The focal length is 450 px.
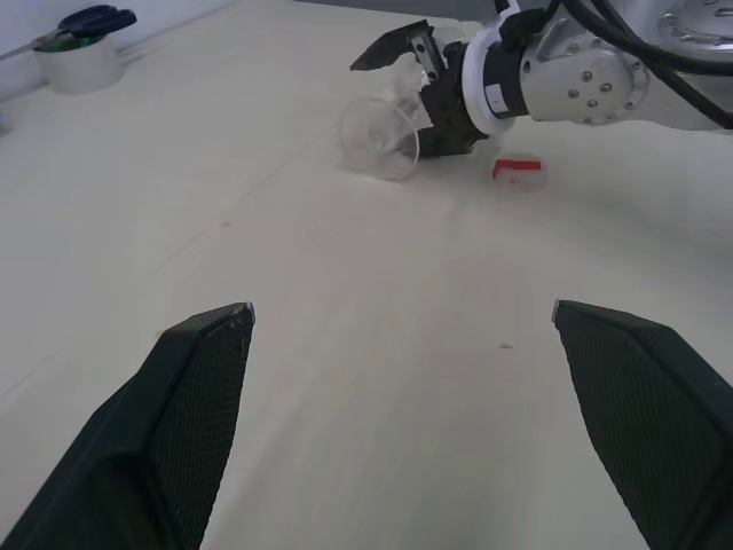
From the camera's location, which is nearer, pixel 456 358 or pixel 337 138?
pixel 456 358

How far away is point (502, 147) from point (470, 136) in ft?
0.208

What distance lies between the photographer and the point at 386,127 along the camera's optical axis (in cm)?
35.2

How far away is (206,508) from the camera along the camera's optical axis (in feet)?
0.239

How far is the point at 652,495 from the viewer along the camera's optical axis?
2.72 inches

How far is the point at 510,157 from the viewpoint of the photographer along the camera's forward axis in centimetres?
36.3

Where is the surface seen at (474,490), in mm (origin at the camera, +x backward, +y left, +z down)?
(-188, -45, 90)

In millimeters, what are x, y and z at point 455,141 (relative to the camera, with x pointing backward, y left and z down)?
(-336, -65, -102)

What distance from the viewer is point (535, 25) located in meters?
0.258

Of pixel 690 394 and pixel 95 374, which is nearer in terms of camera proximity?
pixel 690 394

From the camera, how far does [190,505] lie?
6.7 centimetres

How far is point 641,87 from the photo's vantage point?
23.8 centimetres

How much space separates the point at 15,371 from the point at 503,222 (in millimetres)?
310

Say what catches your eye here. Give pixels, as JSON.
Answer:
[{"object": "glass", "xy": [385, 136]}]

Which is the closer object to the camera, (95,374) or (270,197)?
(95,374)

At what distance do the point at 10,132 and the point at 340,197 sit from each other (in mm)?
370

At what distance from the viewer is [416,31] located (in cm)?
30.3

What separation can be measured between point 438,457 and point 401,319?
82 millimetres
